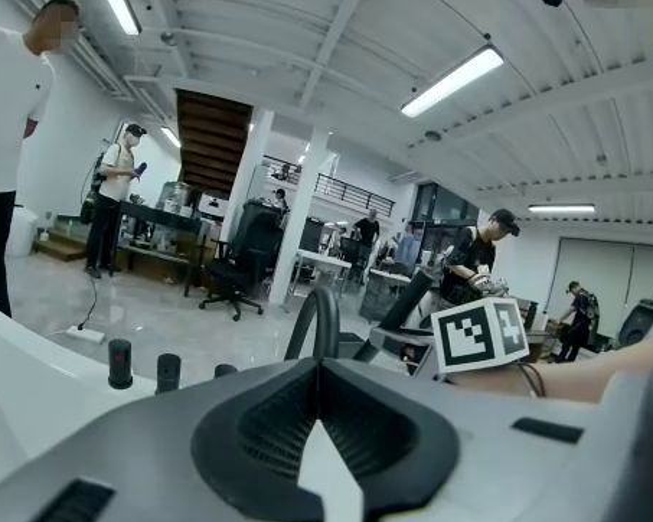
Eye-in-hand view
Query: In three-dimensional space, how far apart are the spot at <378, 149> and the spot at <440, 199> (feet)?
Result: approximately 9.8 ft
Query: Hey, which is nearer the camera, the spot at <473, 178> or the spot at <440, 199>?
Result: the spot at <473, 178>
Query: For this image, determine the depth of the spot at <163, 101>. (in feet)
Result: approximately 9.2 ft
